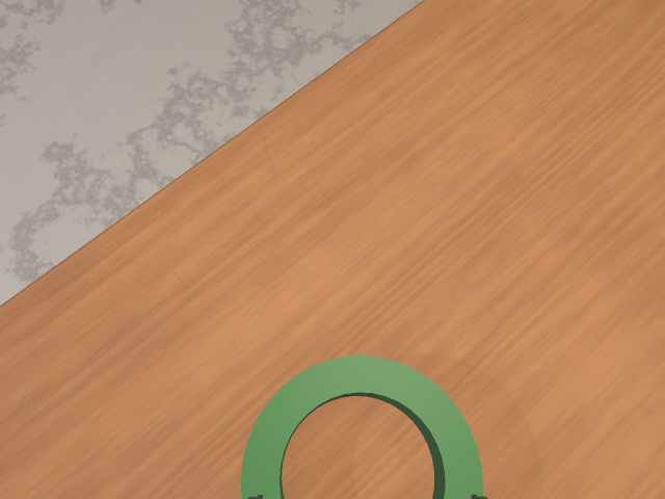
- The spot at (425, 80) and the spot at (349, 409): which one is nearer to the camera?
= spot at (349, 409)
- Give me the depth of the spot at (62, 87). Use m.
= 1.417
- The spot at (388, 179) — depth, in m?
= 0.340
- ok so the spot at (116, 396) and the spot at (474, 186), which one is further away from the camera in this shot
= spot at (474, 186)
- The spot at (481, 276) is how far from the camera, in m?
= 0.324
